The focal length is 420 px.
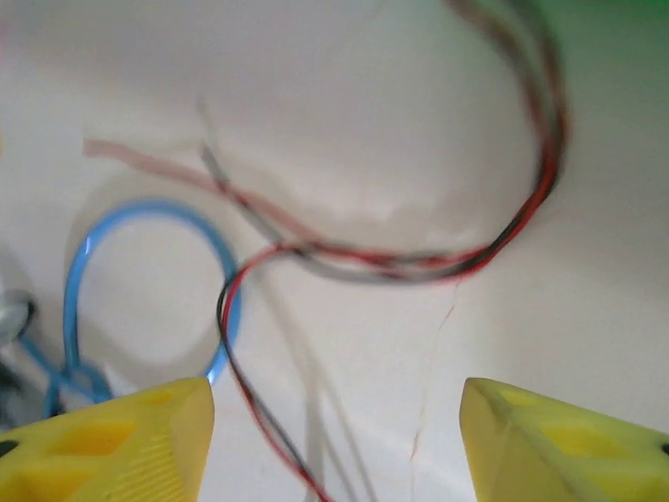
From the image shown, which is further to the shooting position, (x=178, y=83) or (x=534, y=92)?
(x=178, y=83)

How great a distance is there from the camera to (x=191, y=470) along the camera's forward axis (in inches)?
3.27

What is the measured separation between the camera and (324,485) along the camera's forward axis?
0.247 meters

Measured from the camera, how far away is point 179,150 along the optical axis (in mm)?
303

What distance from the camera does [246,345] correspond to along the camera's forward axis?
10.69 inches

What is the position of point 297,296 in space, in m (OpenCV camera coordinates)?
(-0.023, 0.029, 0.262)

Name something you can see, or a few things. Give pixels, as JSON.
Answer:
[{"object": "cables", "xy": [418, 260]}]

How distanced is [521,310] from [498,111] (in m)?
0.108

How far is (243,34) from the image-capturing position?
29.0cm

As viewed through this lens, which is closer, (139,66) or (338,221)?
(338,221)

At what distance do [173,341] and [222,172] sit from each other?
12.3 cm

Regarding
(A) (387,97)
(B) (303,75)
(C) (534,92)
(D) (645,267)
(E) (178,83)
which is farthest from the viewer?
(E) (178,83)

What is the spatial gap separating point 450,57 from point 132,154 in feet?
0.787

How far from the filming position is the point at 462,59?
23.6 cm

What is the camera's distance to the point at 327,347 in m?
0.252

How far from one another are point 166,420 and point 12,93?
440 millimetres

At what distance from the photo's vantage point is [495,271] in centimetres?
22.2

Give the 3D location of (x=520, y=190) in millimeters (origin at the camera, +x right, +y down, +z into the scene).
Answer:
(98, -32, 220)
